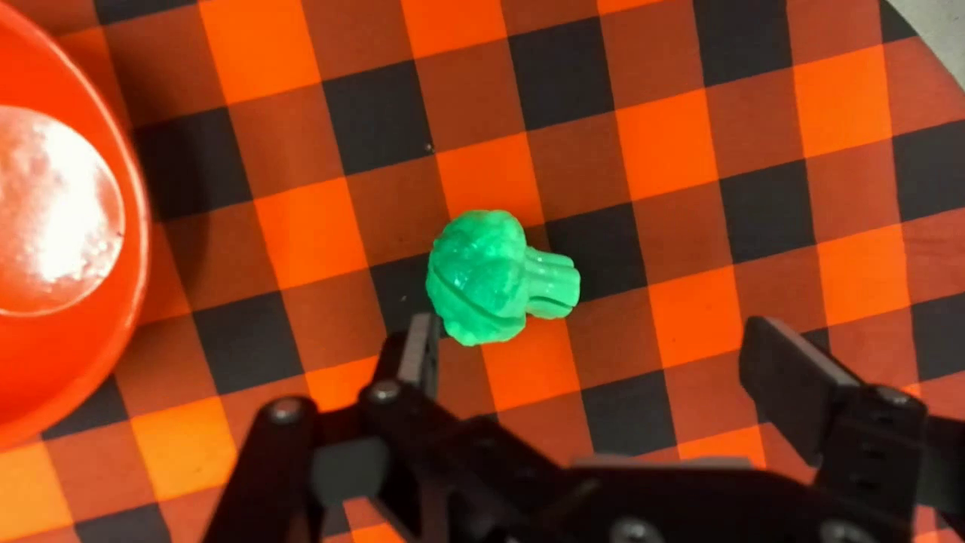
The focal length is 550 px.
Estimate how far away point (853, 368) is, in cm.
26.5
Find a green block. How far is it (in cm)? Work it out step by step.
Pixel: (482, 278)
Opposite edges: (472, 211), (522, 329)
Size in the image = sqrt((522 - 472)^2 + (329 - 211)^2) = 128 px
True size: about 5.0 cm
Distance = focal length * true size / size in the image = 550 * 5.0 / 128 = 21.5 cm
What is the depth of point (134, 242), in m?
0.19
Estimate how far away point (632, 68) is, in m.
0.24
